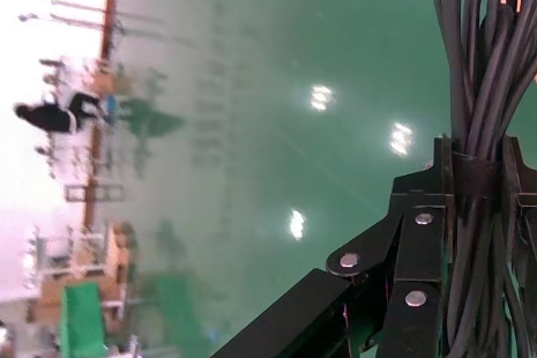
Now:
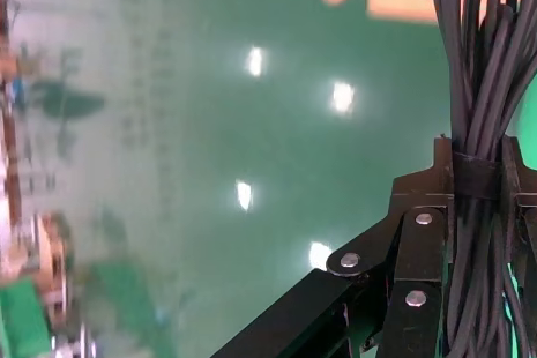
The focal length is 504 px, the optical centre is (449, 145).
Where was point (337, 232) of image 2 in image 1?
hidden
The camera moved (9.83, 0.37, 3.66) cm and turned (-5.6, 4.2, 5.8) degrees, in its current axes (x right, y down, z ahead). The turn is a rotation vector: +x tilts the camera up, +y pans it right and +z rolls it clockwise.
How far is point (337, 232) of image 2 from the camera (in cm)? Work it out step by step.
Match in image 1: hidden, so can't triangulate
Estimated depth ≈ 59.7 cm
